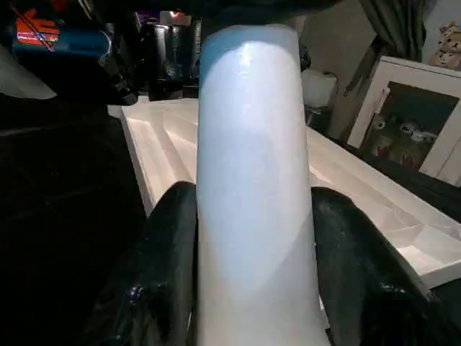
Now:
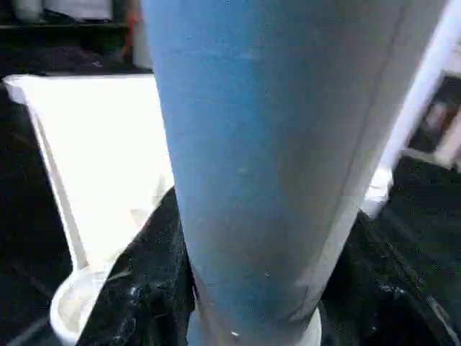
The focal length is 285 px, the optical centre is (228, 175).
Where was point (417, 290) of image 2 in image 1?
on the gripper
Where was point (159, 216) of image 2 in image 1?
on the gripper
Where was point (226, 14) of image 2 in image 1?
out of view
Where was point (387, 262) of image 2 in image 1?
on the gripper
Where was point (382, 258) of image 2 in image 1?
on the gripper
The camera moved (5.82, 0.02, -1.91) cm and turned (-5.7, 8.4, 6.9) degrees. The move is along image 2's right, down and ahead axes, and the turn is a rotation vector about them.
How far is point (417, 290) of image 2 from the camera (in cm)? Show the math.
Match in image 1: it moves with the camera, so can't triangulate
Estimated depth ~ 5.9 cm
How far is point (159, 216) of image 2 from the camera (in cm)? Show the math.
Match in image 1: it moves with the camera, so can't triangulate
Estimated depth ~ 7.8 cm
